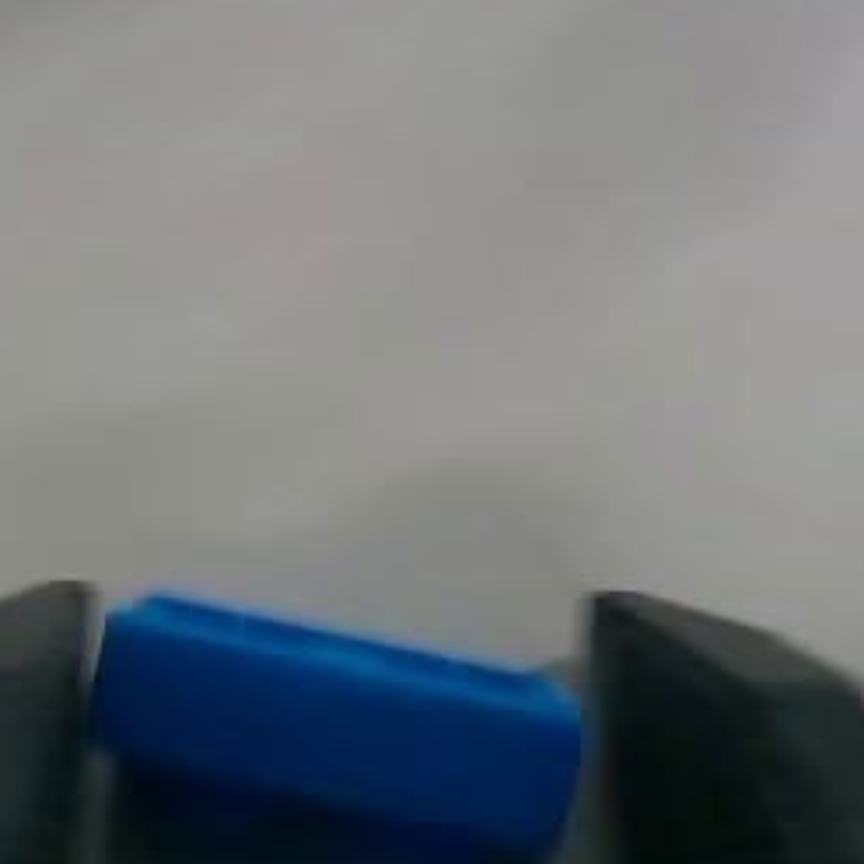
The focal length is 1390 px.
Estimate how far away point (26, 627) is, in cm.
9.3
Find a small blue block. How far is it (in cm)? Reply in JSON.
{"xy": [334, 718], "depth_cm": 9.1}
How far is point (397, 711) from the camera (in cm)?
9.1
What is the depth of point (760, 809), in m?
0.073
